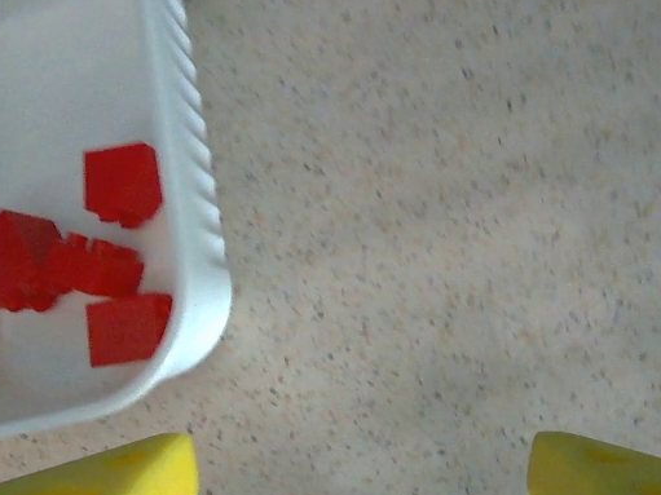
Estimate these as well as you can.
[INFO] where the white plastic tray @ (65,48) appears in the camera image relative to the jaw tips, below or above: Above
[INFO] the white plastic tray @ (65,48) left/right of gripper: Left
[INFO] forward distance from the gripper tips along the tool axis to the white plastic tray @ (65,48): 9.5 in
